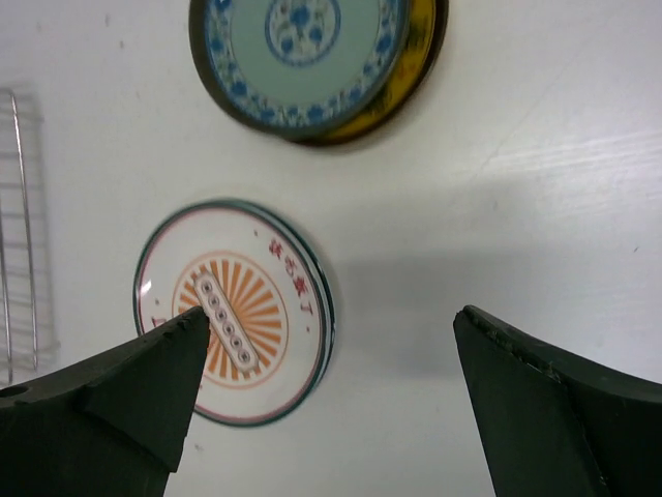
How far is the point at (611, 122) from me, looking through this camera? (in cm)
22.8 cm
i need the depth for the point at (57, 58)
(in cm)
38.1 cm
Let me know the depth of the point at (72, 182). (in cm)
39.3 cm
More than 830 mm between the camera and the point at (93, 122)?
no
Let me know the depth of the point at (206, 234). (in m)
0.317 m
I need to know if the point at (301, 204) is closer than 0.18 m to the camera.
no
